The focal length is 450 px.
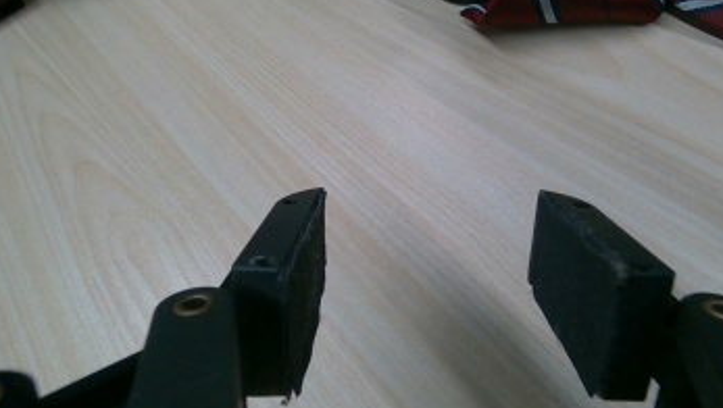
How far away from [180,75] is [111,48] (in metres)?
0.051

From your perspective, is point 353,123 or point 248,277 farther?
point 353,123

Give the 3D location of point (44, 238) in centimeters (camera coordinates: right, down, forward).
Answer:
(-12.7, 1.4, 18.8)

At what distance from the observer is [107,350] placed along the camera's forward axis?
6.32 inches

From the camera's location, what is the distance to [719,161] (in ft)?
0.446

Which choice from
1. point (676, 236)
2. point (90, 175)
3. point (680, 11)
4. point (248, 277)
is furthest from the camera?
point (90, 175)

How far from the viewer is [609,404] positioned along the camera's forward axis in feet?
0.385

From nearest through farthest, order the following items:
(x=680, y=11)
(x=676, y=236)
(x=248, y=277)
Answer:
1. (x=248, y=277)
2. (x=676, y=236)
3. (x=680, y=11)

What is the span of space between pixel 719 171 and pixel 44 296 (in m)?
0.239

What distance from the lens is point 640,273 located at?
0.065 m

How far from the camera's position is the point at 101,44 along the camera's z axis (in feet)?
0.766

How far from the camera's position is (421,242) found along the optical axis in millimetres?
149

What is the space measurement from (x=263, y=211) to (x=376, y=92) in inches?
2.51

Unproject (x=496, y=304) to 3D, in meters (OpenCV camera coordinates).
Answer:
(0.041, 0.030, 0.135)

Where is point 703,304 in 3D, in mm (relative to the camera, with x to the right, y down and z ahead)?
(50, 15, 64)

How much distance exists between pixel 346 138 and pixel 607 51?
10.3cm

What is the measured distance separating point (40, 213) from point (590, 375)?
211mm

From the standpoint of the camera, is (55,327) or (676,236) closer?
(676,236)

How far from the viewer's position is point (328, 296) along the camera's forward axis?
0.150 meters

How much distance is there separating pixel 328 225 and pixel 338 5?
109 mm

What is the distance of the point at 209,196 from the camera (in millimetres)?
178

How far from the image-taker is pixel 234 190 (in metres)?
0.176
